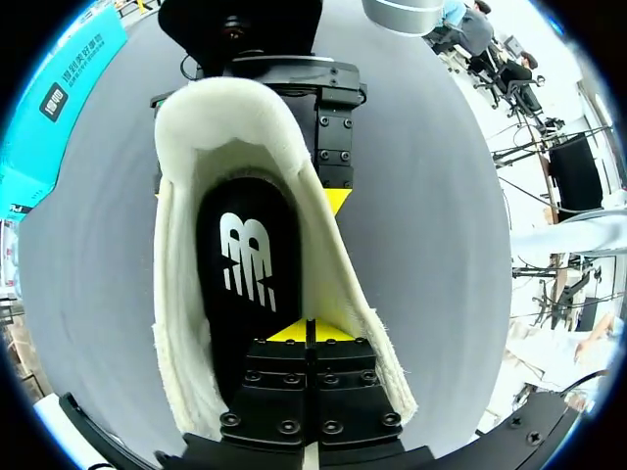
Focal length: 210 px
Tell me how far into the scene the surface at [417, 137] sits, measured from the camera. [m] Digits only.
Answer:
0.190
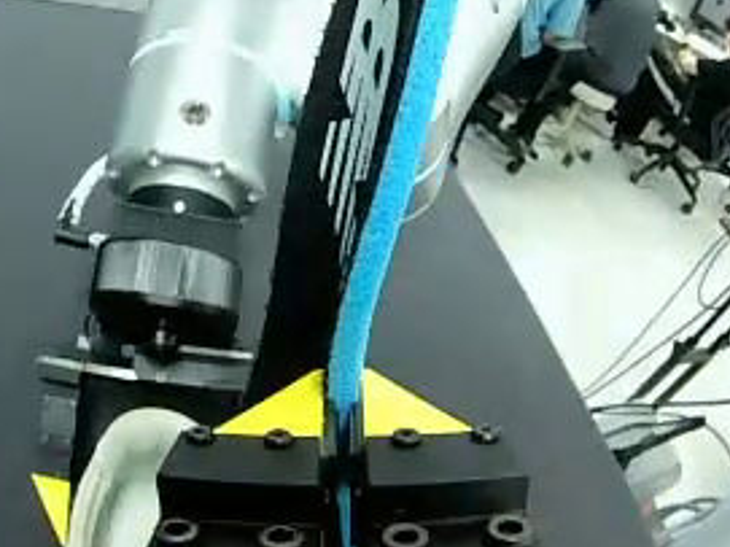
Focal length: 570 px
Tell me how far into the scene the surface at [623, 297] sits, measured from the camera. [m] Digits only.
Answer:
2.072
